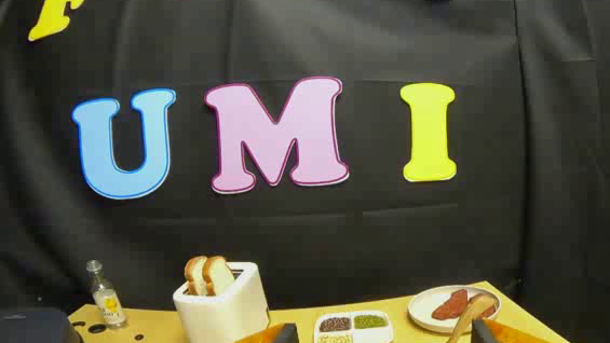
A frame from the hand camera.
Query: Checking: how far is the surface at (479, 16) from my camera right now?
Result: 39.1 in
Query: Estimate the camera's range to the surface at (446, 141).
Result: 37.2 in
Query: So how far away from us is the surface at (245, 228) in this picture?
Result: 33.9 in
Query: Work out how far the surface at (326, 95) is from the camera's viewpoint.
Result: 34.8 in
Query: For this image, is the surface at (247, 135) less than 20 in away from the camera? Return a boolean.
Result: false
